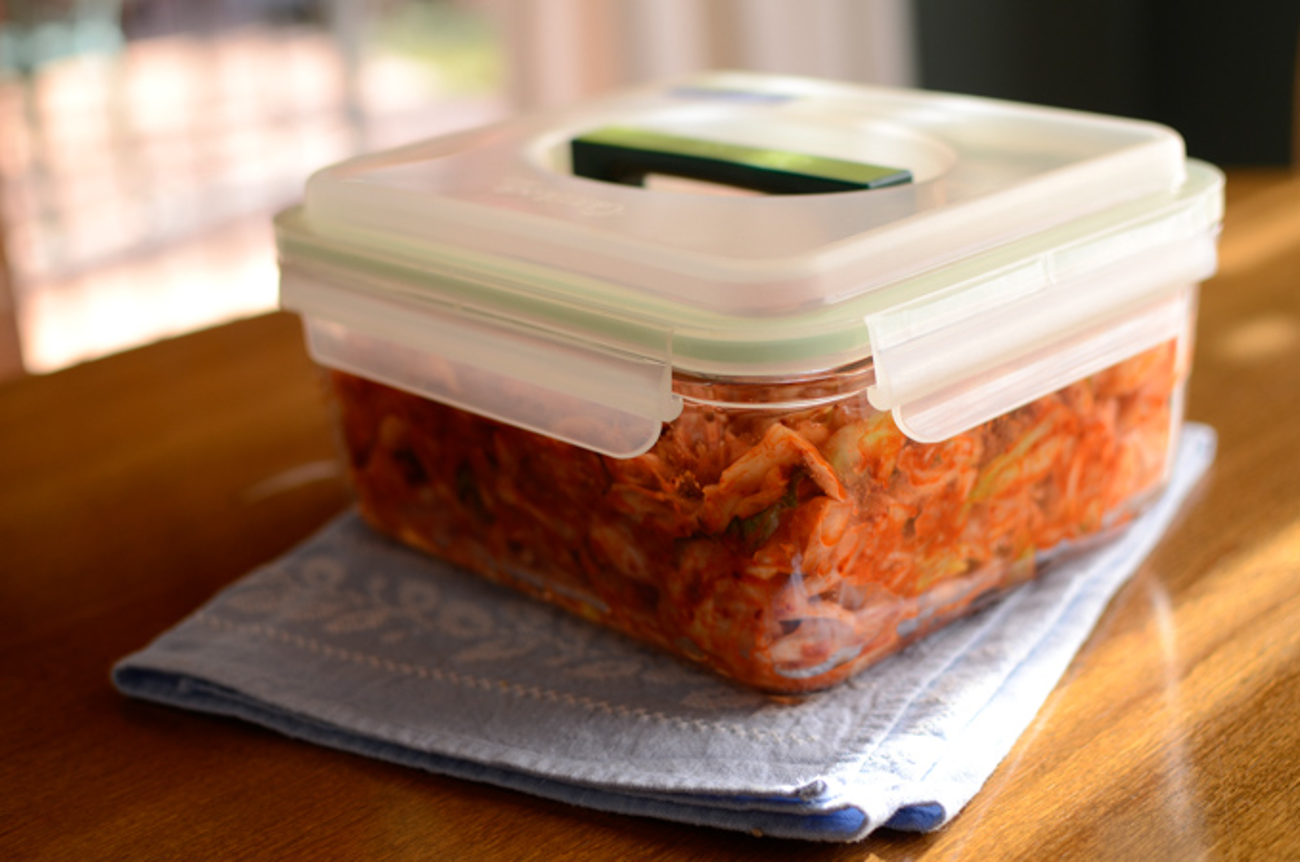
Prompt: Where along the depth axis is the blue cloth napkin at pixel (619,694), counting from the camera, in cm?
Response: Around 61.2 cm.

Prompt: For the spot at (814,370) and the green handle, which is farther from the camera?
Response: The green handle.

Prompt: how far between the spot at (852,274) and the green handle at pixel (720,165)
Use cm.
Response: Around 11.3 cm.

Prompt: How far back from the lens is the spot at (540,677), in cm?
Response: Around 62.4 cm.

